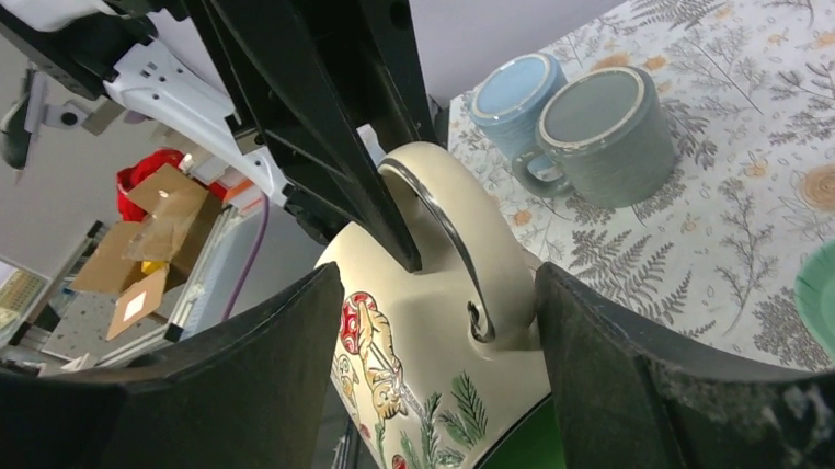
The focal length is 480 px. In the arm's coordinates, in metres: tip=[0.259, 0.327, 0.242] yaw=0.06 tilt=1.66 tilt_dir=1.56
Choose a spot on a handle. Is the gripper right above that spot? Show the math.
Handle: at (420, 168)
Where the gripper would land: (458, 289)
Error right in the picture: about 0.015 m, ignoring height (the point only appears left of the landing spot because of the viewpoint)
Error up in the picture: about 0.011 m
Picture right, in the arm's axes = (cos(yaw), sin(yaw)) = (cos(0.06), sin(0.06)) = (0.998, 0.060)
Picture up, in the arm's axes = (-sin(yaw), cos(yaw)) = (-0.060, 0.998)
Move = error right * picture right + error up * picture up = 0.015 * (0.998, 0.060) + 0.011 * (-0.060, 0.998) = (0.014, 0.012) m
New position = tip + move = (0.259, 0.327) + (0.014, 0.012) = (0.273, 0.339) m
Length of the move = sqrt(0.014^2 + 0.012^2) = 0.018 m
Lined up (within 0.02 m)? 0.018 < 0.02, so yes
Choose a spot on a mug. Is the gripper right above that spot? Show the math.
Mug: at (601, 132)
Where the gripper would land: (458, 289)
Error right in the picture: about 0.049 m
Error up in the picture: about 0.213 m
Picture right, in the arm's axes = (cos(yaw), sin(yaw)) = (cos(0.06), sin(0.06)) = (0.998, 0.060)
Picture up, in the arm's axes = (-sin(yaw), cos(yaw)) = (-0.060, 0.998)
Move = error right * picture right + error up * picture up = 0.049 * (0.998, 0.060) + 0.213 * (-0.060, 0.998) = (0.036, 0.216) m
New position = tip + move = (0.259, 0.327) + (0.036, 0.216) = (0.295, 0.543) m
Length of the move = sqrt(0.036^2 + 0.216^2) = 0.219 m
Lined up (within 0.02 m)? 0.219 >= 0.02, so no
